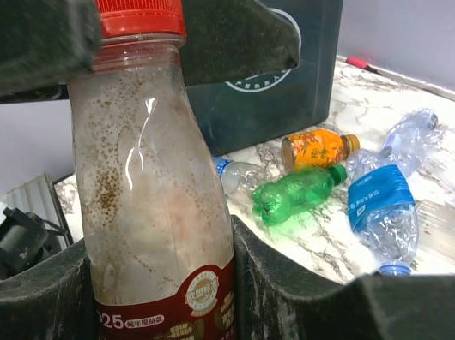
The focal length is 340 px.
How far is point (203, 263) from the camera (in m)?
0.093
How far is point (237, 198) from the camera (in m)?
0.554
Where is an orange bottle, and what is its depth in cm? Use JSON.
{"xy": [313, 148], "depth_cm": 53.1}
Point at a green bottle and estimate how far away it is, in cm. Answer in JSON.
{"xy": [300, 191], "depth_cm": 47.9}
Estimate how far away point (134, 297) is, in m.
0.089
